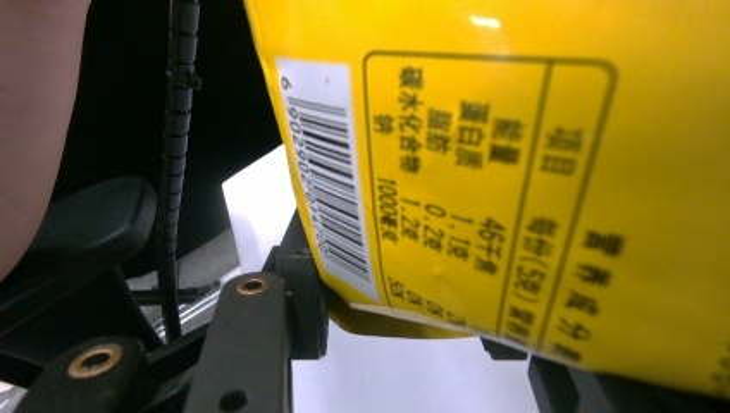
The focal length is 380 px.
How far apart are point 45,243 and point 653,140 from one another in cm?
26.0

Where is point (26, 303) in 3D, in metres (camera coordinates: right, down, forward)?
(-0.168, 0.049, 0.185)

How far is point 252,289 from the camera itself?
7.5cm

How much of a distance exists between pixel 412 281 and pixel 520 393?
0.421 ft

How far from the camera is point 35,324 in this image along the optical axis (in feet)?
0.661

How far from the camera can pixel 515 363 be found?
0.168 metres

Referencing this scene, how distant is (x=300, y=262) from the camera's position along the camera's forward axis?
0.267ft

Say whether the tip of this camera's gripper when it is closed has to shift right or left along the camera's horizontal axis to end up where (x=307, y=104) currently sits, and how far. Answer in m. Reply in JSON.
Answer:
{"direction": "left", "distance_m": 0.018}

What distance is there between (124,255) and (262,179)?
0.525 feet

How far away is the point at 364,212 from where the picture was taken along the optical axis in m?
0.065

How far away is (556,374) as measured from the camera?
70mm

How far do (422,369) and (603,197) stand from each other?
6.32 inches

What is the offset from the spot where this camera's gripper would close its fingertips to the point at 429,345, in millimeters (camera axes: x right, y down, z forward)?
(24, 64, 77)

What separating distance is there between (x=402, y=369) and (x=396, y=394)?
12 millimetres

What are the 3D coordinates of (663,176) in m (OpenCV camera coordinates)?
(0.033, -0.003, 0.040)

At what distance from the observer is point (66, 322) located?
0.700 feet

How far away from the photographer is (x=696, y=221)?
0.133 feet

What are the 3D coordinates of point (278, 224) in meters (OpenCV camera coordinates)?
(-0.069, 0.015, 0.299)

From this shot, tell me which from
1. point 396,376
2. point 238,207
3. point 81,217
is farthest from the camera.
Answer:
point 238,207

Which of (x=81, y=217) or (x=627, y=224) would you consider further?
(x=81, y=217)

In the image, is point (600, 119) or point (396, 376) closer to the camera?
point (600, 119)

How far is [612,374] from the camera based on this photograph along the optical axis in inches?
2.18

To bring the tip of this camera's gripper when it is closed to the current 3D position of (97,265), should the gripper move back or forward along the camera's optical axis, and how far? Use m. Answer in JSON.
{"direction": "forward", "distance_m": 0.085}

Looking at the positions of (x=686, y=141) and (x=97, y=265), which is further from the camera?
(x=97, y=265)

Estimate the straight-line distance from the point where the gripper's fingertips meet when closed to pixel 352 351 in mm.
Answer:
118

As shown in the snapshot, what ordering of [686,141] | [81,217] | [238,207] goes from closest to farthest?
[686,141], [81,217], [238,207]
